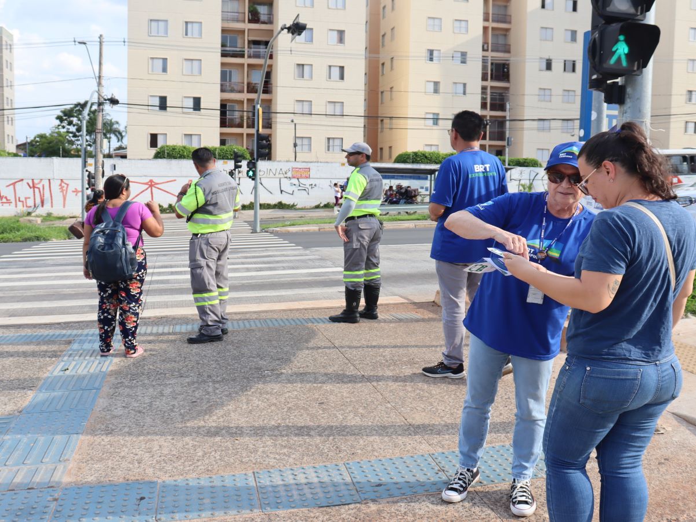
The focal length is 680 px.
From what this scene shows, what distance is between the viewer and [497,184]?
5179 mm

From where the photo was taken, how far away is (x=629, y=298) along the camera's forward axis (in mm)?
2321

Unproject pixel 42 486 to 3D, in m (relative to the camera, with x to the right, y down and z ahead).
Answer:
(-1.54, 1.13, 3.48)

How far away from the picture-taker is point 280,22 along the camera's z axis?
5219cm

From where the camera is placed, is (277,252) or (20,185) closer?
(277,252)

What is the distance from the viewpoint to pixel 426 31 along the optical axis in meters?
56.0

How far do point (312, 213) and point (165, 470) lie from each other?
35816 mm

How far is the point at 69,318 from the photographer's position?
826cm

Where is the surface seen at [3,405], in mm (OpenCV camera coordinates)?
(-2382, 1000, 4784)

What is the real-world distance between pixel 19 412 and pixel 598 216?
13.2 feet

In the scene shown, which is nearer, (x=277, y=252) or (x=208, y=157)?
(x=208, y=157)

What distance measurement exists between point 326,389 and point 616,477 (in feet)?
9.13

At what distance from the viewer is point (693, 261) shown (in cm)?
243

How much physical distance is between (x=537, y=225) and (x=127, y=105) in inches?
1984

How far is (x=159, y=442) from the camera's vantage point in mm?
4053

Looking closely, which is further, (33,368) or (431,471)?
(33,368)

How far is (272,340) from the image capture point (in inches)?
257

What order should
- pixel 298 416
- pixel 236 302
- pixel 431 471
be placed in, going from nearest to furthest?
pixel 431 471 → pixel 298 416 → pixel 236 302

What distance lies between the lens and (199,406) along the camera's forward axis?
15.3 ft

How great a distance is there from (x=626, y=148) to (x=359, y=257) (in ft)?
16.2

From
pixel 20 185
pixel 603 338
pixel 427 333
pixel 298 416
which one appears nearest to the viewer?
pixel 603 338

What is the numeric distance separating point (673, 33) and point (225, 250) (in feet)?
202

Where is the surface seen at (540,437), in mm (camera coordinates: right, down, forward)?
(933, 855, 3293)
